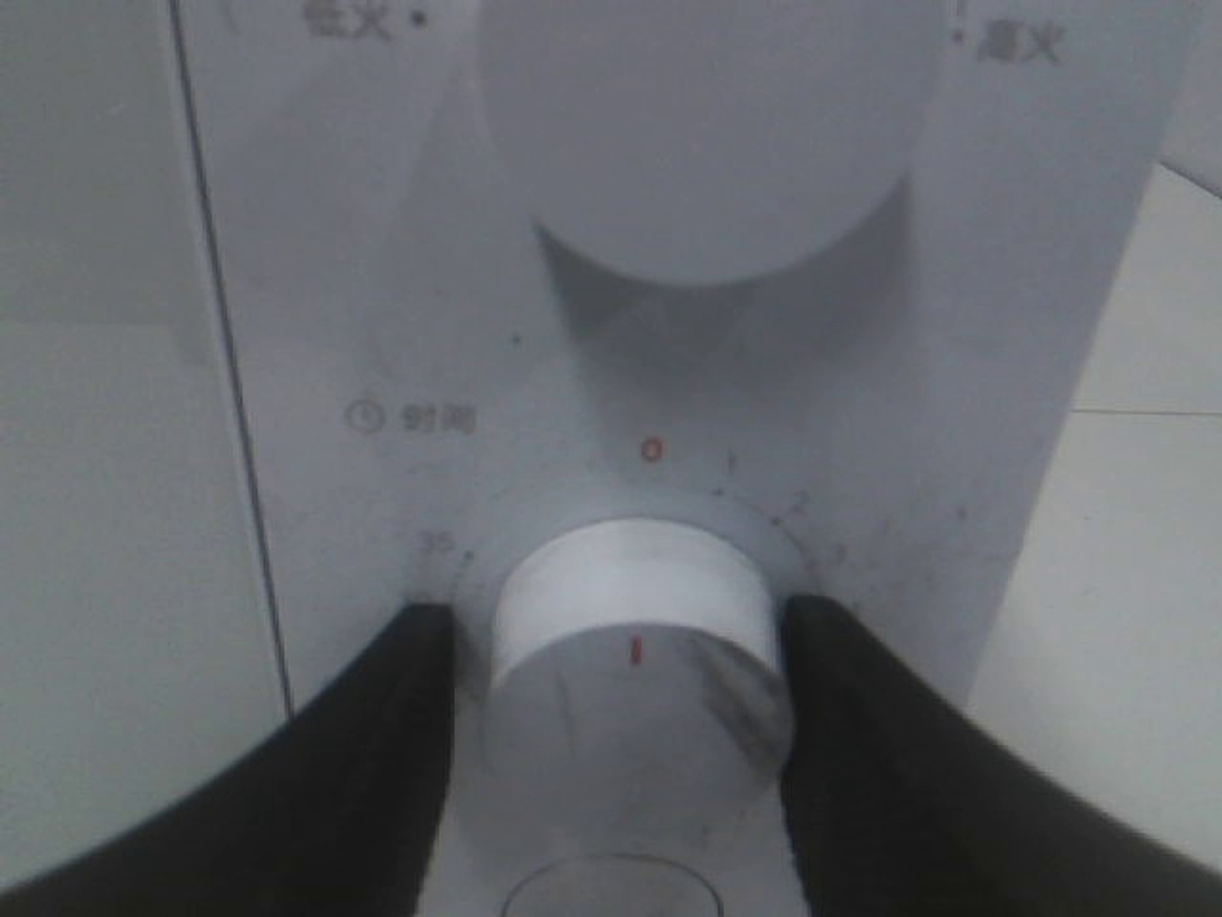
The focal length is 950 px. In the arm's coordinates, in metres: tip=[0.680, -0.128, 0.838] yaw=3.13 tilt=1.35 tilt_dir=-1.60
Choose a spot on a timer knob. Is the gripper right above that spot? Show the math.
Timer knob: pixel (636, 660)
Spot straight below the gripper: (612, 671)
Error right in the image: about 0.002 m
Error up in the image: about -0.009 m
Image right, in the arm's axes = (cos(yaw), sin(yaw)) = (cos(3.13), sin(3.13)) = (-1.000, 0.012)
Image up, in the arm's axes = (-sin(yaw), cos(yaw)) = (-0.012, -1.000)
Move = error right * image right + error up * image up = 0.002 * (-1.000, 0.012) + (-0.009) * (-0.012, -1.000) = (-0.002, 0.009) m
New position = tip + move = (0.680, -0.128) + (-0.002, 0.009) = (0.678, -0.119) m
Distance to move = sqrt((-0.002)^2 + 0.009^2) = 0.009 m
Lined up (within 0.02 m)? 0.009 < 0.02, so yes
